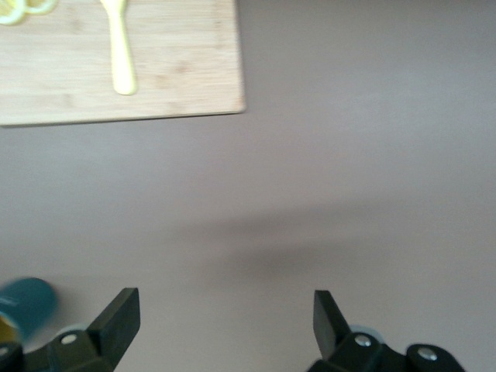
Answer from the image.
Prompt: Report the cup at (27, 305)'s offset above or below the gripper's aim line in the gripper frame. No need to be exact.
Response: Down: 11 centimeters

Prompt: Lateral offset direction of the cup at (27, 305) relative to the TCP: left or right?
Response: Left

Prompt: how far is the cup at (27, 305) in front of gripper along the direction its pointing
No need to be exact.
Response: 19 centimeters

